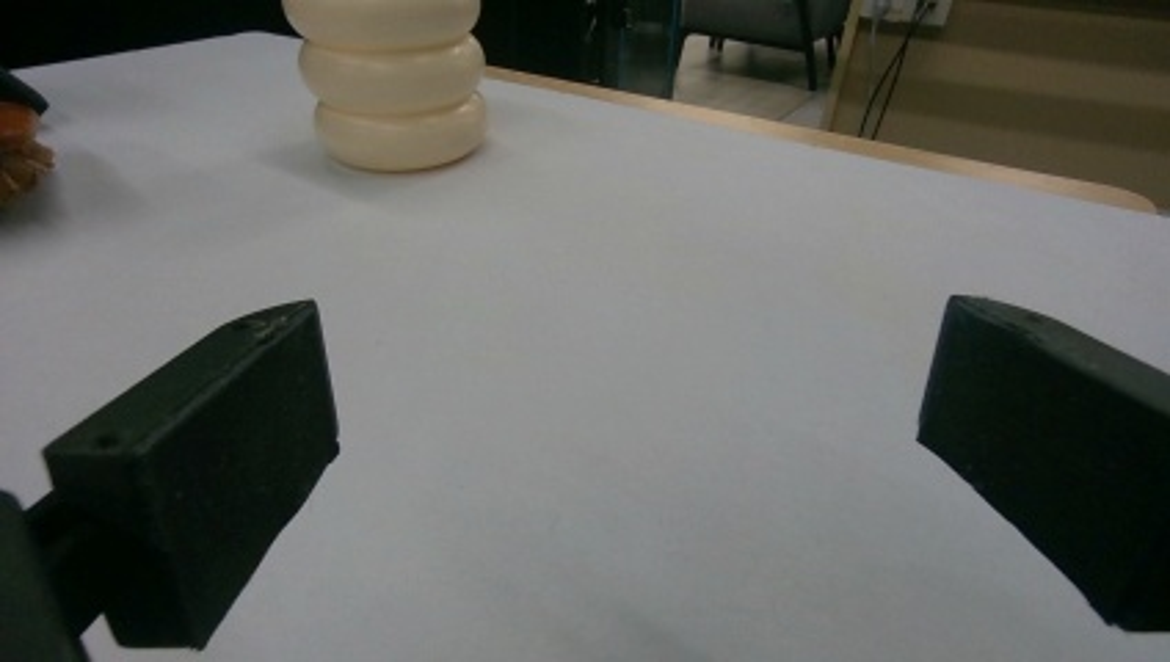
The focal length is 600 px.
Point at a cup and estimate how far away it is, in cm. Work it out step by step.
Location: (395, 84)
Edge pixels: (307, 86), (478, 86)
Size in pixels = 478 - 307 = 171 px
Physical size: about 9.3 cm
Distance from the camera = focal length * physical size / size in pixels = 600 * 9.3 / 171 = 32.6 cm
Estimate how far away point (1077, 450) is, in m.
0.068
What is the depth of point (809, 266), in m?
0.271
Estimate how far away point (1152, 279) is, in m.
0.266
